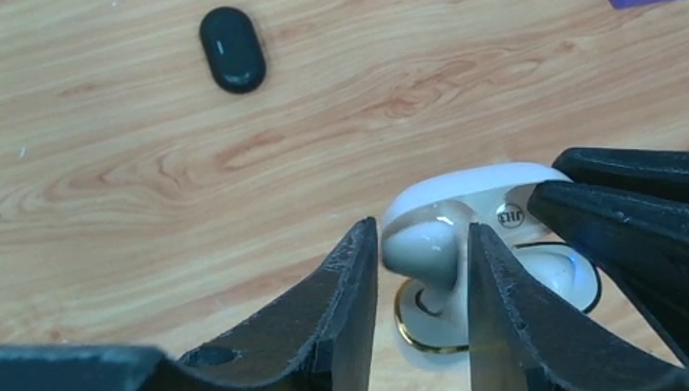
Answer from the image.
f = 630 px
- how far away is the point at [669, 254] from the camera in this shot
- approximately 12.8 centimeters
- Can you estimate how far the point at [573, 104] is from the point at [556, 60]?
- approximately 3.9 centimeters
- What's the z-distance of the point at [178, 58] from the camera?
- approximately 48.1 centimeters
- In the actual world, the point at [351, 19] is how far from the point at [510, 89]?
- approximately 13.6 centimeters
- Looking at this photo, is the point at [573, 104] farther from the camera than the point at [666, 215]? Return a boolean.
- true
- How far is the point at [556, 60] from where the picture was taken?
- approximately 48.4 centimeters
